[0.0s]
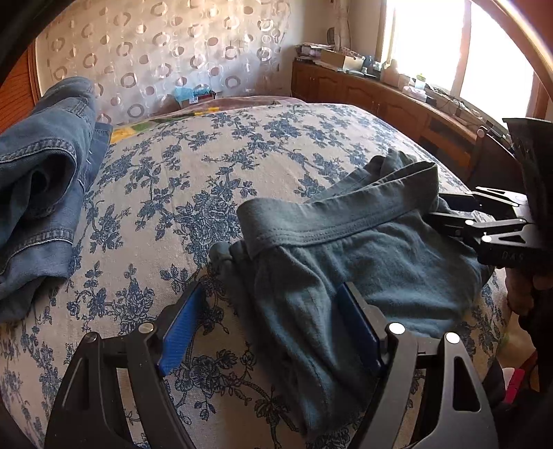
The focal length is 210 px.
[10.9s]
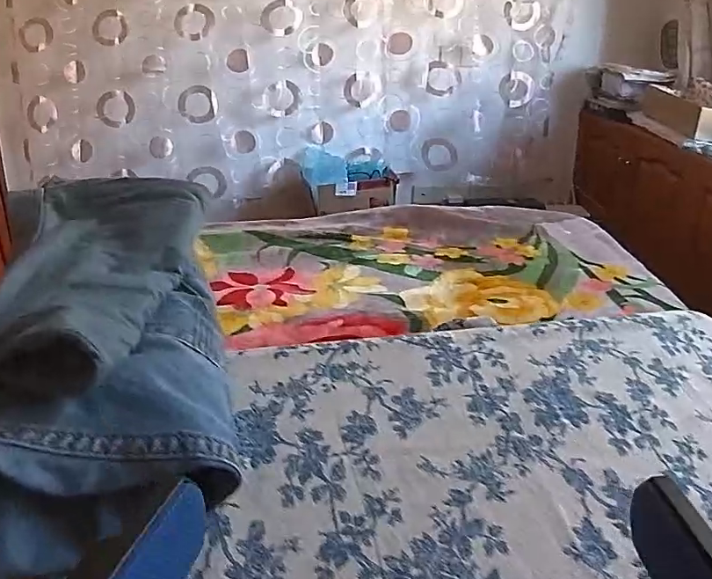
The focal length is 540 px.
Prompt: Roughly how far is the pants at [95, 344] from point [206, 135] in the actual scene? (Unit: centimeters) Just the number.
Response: 195.9

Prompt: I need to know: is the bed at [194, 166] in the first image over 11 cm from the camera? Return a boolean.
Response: True

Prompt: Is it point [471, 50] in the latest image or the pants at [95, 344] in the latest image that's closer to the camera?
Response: pants at [95, 344] in the latest image

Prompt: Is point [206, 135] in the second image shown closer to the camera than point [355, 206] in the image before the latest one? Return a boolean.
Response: False

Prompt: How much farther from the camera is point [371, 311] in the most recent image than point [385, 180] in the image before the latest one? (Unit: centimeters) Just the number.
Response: 90.0

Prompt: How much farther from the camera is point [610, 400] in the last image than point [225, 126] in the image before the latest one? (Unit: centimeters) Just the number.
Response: 10.4

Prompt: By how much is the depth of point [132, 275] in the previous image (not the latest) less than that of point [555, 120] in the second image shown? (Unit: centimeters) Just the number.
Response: 202.2

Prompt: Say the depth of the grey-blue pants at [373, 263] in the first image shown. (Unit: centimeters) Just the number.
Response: 11.7

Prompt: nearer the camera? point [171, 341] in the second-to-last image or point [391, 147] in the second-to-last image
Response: point [171, 341] in the second-to-last image

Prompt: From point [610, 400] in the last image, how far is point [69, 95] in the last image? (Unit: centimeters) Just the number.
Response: 213.2

